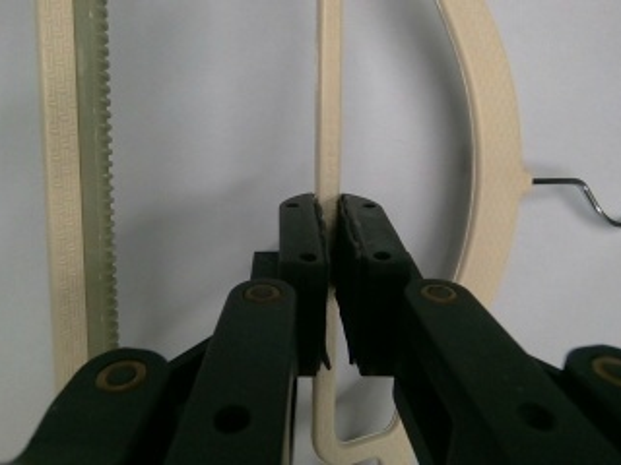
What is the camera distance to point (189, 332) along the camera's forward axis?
120mm

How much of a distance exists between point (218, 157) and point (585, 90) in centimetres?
13.5

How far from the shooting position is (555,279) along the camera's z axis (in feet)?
0.520

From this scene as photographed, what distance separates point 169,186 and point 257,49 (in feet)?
0.150

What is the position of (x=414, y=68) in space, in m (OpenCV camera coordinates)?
(0.033, -0.052, 0.133)

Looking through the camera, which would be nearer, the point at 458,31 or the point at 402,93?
the point at 458,31

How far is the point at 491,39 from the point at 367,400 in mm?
109

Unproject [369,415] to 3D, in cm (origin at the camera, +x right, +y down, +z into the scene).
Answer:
(1.9, 5.8, 13.4)

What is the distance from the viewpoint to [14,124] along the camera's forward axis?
102mm

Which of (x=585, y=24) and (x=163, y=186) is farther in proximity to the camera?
(x=585, y=24)

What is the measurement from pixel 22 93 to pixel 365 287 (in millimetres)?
96

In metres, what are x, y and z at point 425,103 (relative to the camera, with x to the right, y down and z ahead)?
(0.037, -0.041, 0.136)

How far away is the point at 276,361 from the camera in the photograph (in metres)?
0.057

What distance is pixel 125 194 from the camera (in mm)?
111

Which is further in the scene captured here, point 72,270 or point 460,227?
point 460,227

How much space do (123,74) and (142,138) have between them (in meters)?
0.017

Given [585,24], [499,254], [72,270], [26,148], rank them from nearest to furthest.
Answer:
[72,270], [26,148], [499,254], [585,24]

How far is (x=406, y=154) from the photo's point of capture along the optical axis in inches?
5.32

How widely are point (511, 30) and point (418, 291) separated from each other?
0.116 meters

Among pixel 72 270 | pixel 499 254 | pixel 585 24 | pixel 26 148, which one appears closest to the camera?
pixel 72 270

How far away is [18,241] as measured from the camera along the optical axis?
4.12 inches

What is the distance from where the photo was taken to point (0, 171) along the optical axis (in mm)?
102

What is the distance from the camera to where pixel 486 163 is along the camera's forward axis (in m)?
0.116
